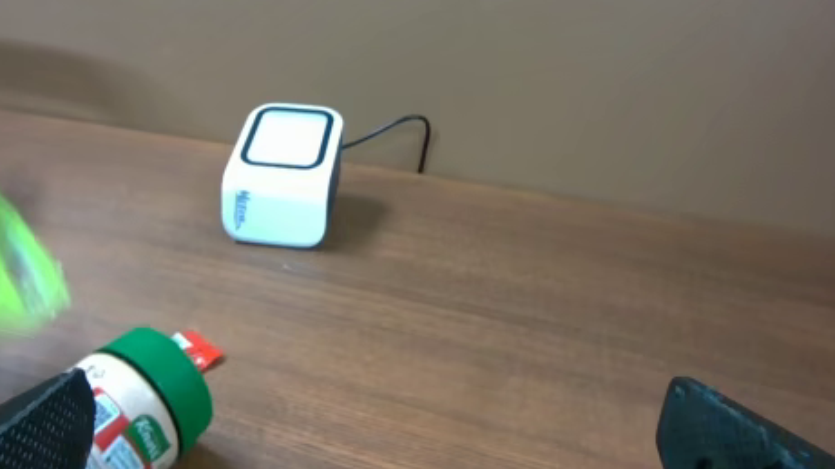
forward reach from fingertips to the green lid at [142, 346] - 14 cm
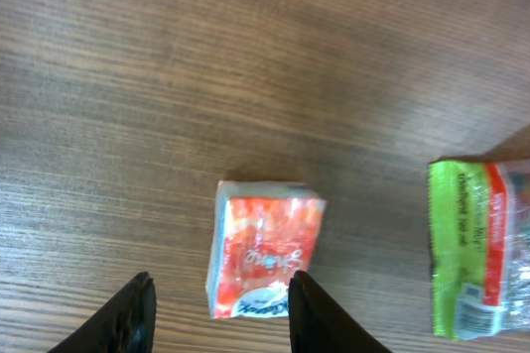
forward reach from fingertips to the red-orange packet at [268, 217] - 6 cm
